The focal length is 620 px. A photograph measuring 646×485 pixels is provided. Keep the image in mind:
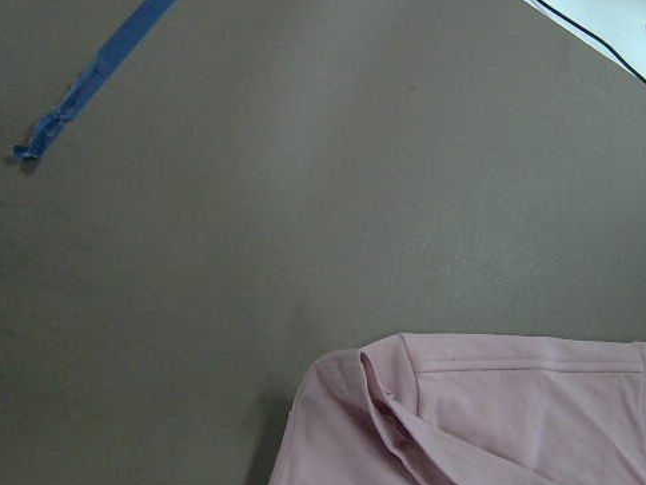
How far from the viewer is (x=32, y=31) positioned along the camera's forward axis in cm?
25.2

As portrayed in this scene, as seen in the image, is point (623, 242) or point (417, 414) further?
point (623, 242)

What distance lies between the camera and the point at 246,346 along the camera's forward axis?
233mm

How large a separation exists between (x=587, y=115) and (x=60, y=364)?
0.304 meters

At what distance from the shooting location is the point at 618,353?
0.961ft

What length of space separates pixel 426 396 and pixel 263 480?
0.235 feet

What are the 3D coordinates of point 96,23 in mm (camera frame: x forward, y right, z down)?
(264, -95, -92)

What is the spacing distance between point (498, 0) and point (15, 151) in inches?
11.06

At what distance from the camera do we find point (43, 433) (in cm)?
20.1

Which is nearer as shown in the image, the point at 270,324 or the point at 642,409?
the point at 270,324

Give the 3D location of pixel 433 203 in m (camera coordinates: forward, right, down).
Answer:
(0.290, 0.052, -0.018)

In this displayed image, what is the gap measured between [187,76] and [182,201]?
5.9 cm

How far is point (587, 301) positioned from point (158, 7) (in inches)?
9.64

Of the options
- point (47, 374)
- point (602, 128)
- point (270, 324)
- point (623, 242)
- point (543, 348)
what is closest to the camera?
point (47, 374)

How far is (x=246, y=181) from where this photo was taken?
0.260 meters

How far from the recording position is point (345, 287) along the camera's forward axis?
0.844 feet

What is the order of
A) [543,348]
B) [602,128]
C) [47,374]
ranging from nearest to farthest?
[47,374] → [543,348] → [602,128]

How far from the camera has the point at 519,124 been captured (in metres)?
0.332

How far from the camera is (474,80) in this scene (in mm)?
332

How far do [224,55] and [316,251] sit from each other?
0.100 metres

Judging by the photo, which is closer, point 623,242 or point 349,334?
point 349,334

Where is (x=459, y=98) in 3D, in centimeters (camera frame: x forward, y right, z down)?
(32.4, 7.2, -7.6)

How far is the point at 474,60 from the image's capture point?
33.9cm
